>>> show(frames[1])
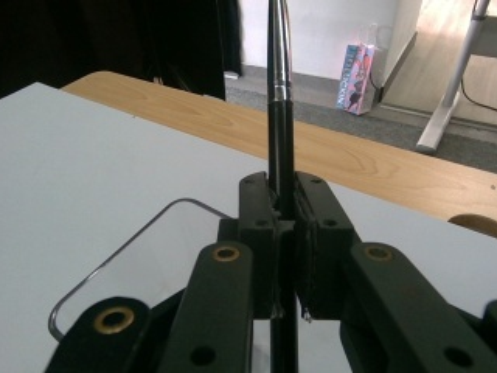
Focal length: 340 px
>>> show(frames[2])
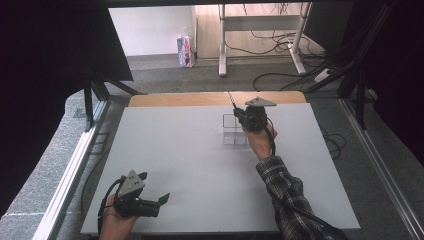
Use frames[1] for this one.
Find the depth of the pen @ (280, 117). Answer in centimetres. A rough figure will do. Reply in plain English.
The depth at the pen @ (280, 117) is 11 cm.
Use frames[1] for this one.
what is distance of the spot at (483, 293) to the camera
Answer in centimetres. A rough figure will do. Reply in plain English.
From where the picture was taken, the spot at (483, 293) is about 20 cm away.
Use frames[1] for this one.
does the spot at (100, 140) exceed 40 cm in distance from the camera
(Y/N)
N
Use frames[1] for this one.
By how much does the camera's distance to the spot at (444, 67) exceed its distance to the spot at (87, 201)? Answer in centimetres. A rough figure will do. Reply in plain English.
The difference in camera distance, the spot at (444, 67) minus the spot at (87, 201), is 161 cm.
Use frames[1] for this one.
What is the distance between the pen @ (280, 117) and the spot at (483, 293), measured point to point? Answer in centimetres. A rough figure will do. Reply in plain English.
The pen @ (280, 117) and the spot at (483, 293) sit about 18 cm from each other.
